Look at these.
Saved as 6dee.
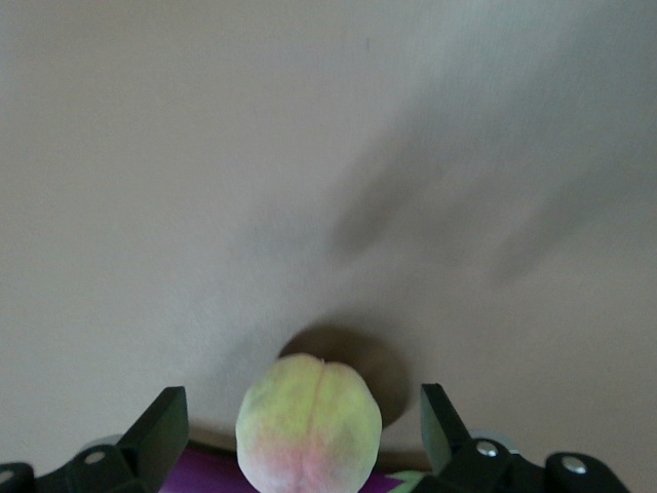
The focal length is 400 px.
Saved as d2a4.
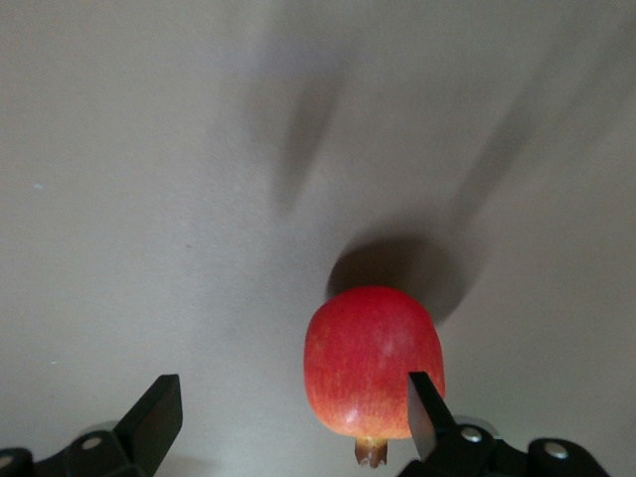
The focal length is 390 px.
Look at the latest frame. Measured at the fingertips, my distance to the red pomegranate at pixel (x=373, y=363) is 3.5 cm.
